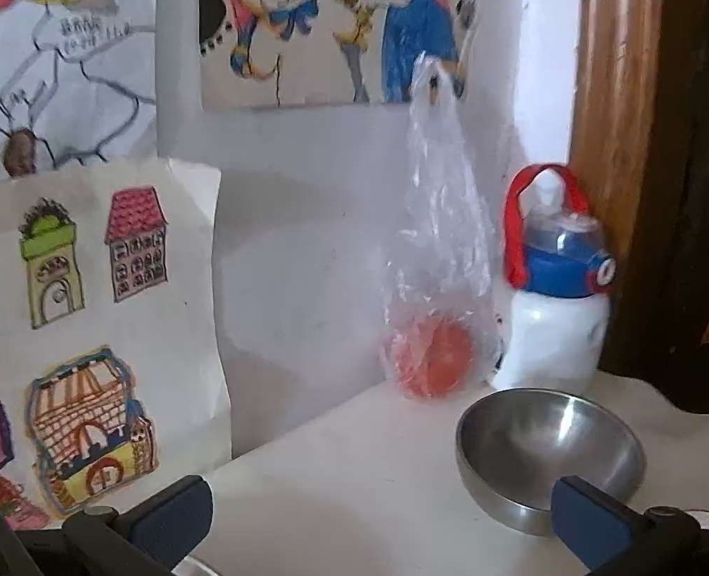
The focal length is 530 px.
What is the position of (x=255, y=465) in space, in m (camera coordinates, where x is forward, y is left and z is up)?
(0.352, 0.071, -0.124)

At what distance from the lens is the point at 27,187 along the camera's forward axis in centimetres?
22.0

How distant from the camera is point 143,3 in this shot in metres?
0.23

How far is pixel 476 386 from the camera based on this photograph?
415mm

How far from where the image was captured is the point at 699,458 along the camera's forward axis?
34.1cm

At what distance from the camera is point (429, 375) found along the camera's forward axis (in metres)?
0.39

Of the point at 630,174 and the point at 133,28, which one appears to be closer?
the point at 133,28

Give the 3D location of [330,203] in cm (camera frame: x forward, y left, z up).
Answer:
(36.9, 1.7, 6.0)

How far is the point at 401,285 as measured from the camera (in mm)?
356

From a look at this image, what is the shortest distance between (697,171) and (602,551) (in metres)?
0.62

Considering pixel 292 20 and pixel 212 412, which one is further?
pixel 212 412

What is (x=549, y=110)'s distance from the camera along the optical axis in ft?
1.53

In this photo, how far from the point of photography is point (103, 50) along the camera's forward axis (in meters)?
0.23

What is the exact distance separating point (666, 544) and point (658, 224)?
0.53 meters

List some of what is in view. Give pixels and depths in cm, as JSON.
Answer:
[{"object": "stone-wall drawing", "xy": [24, 81], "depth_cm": 20.3}]

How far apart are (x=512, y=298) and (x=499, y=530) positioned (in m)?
0.18

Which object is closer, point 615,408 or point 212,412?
point 212,412
